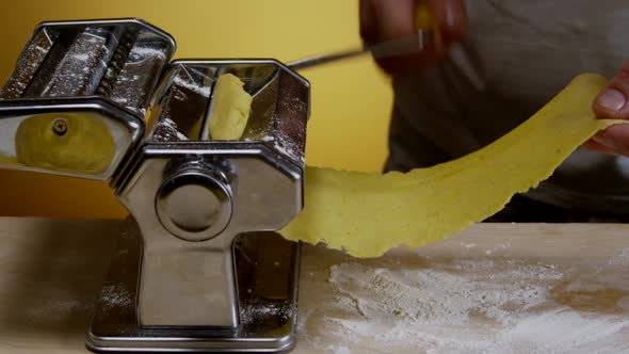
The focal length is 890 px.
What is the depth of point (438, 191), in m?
0.896
